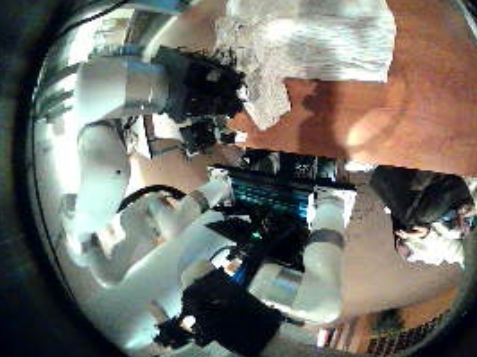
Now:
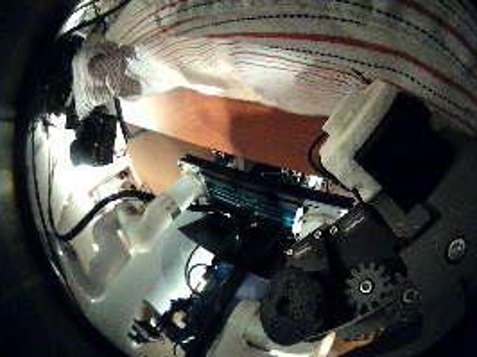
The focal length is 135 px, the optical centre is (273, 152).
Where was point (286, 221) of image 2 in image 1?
[300, 212]
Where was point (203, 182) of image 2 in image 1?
[230, 184]
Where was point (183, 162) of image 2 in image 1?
[214, 168]
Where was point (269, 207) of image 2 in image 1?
[286, 198]
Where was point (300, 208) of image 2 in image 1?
[311, 194]
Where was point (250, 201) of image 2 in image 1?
[269, 196]
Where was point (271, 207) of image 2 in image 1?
[287, 198]
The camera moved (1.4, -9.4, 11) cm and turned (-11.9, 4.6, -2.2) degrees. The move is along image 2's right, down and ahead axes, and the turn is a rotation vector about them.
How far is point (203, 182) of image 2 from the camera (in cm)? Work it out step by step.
Match in image 1: (230, 184)
Lens distortion: too large to triangulate
Depth ≈ 43.6 cm
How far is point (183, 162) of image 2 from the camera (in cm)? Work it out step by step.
Match in image 1: (214, 168)
Lens distortion: too large to triangulate
Depth ≈ 43.7 cm
